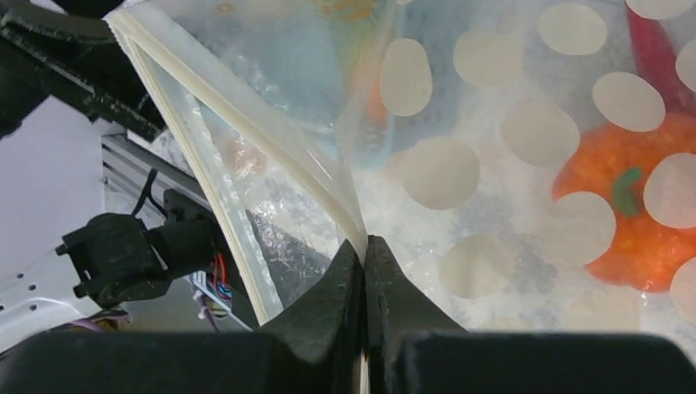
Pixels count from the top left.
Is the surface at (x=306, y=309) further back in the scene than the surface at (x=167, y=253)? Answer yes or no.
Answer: No
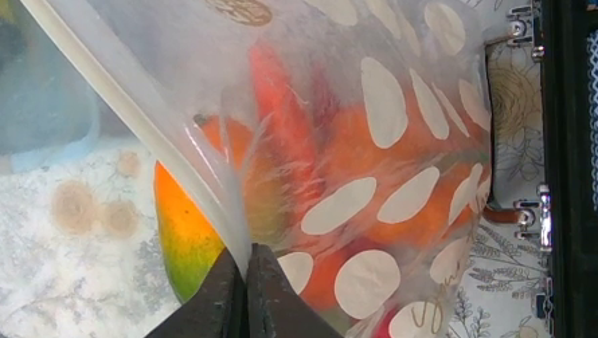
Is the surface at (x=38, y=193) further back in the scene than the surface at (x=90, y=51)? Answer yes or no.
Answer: Yes
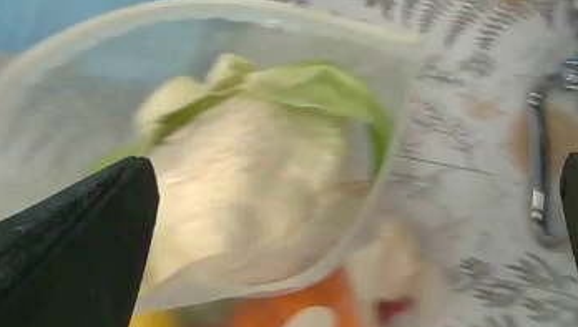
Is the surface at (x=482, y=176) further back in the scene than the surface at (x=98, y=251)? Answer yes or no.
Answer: Yes
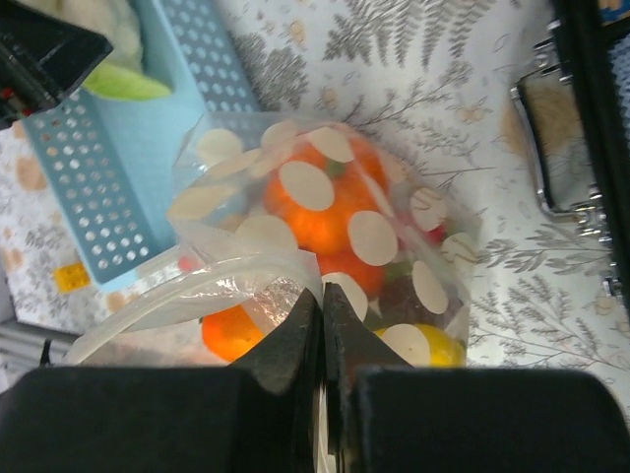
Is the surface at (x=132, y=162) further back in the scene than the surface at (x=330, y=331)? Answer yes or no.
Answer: Yes
